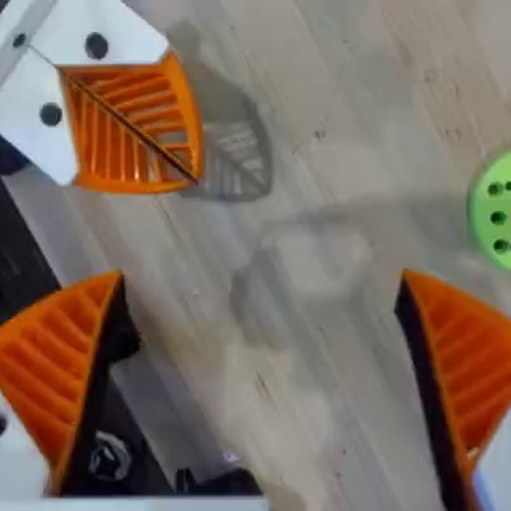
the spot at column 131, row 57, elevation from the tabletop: 7.0 inches
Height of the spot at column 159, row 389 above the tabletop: 0.0 inches
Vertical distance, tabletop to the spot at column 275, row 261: 0.0 inches
